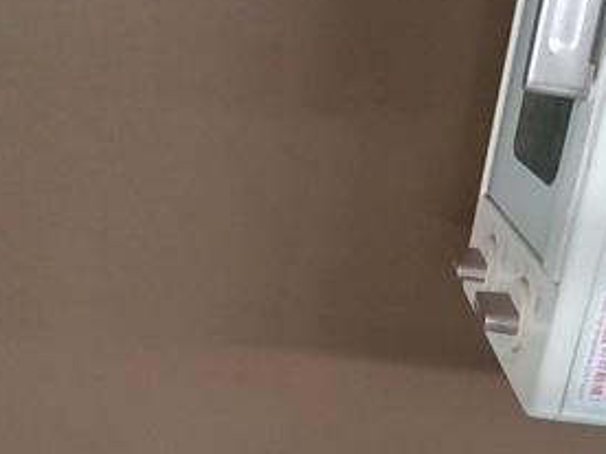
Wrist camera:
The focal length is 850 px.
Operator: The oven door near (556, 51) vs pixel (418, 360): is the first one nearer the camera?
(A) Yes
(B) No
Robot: A
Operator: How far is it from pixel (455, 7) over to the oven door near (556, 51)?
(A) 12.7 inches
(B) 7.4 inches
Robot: B
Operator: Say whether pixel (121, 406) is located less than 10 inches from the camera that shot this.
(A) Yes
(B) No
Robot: B
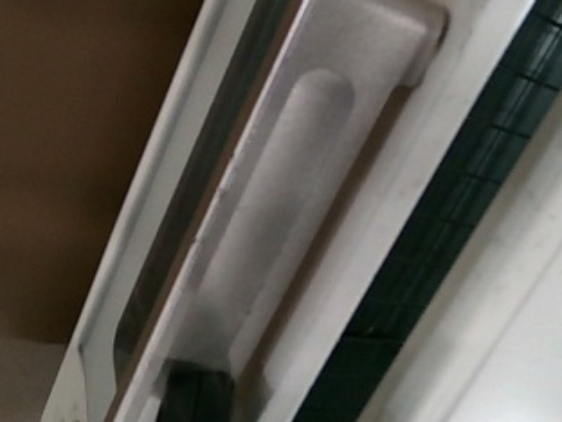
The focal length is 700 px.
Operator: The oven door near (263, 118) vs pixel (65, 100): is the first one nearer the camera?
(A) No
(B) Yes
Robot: B
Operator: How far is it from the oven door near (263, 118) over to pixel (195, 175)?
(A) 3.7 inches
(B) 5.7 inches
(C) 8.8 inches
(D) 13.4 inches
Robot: B
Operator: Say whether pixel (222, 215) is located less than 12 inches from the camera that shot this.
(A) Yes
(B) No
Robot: A
